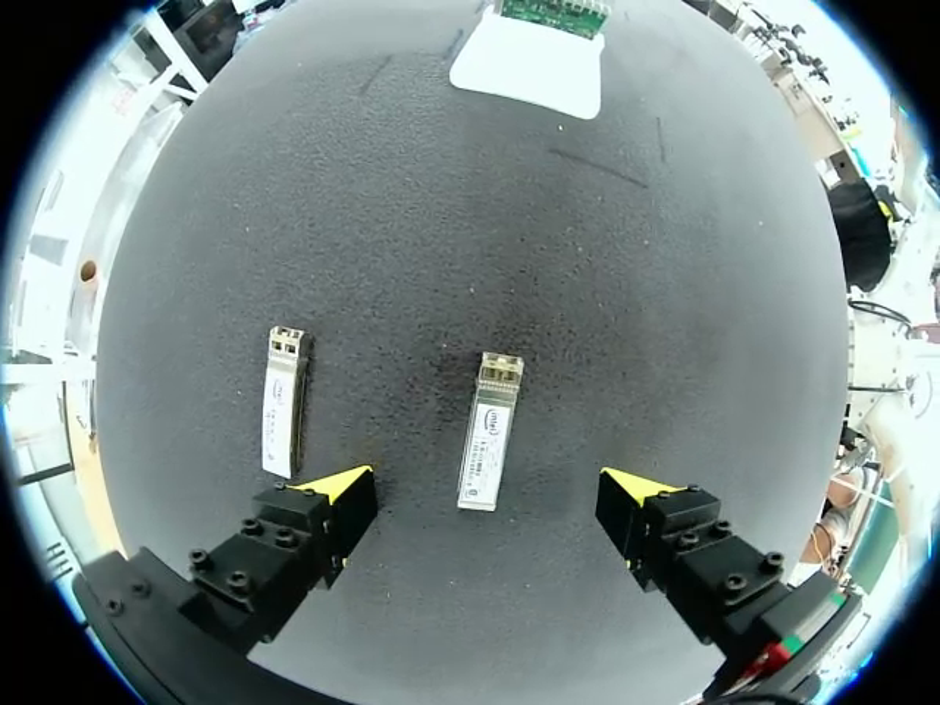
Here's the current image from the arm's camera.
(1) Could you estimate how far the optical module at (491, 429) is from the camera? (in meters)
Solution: The distance between the lens and the optical module at (491, 429) is 0.104 meters.
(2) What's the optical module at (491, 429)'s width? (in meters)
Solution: A gripper closing on the optical module at (491, 429) needs an opening of about 0.015 meters.
